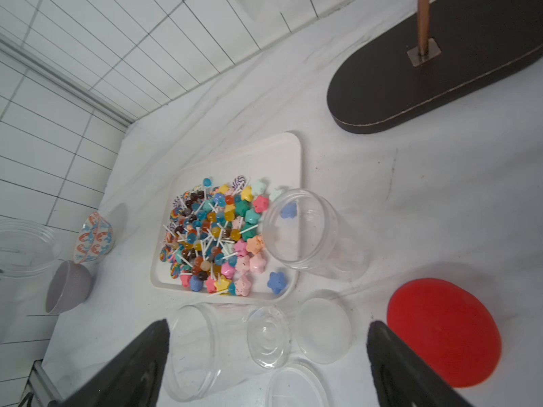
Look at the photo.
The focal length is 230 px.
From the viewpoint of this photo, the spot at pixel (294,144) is 336 mm away.
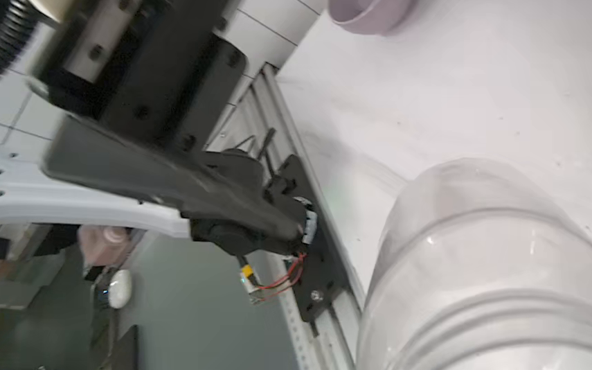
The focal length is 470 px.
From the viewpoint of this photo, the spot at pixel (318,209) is 550 mm away.
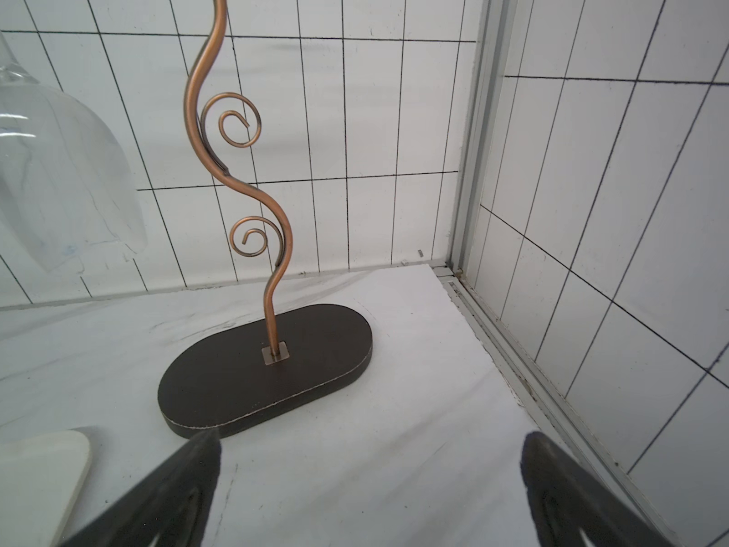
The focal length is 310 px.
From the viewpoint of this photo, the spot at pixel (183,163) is 406 mm away.
